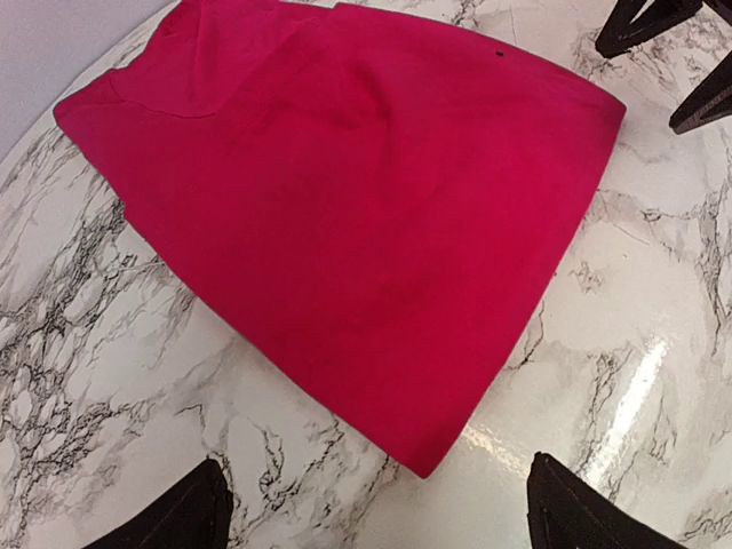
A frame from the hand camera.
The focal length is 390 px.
Please check if the fingers are aligned to the red cloth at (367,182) within 0.03 m.
No

How much farther forward along the gripper's axis is the red cloth than the fingertips? Round it. Tell me briefly.
That'd be 0.13 m.

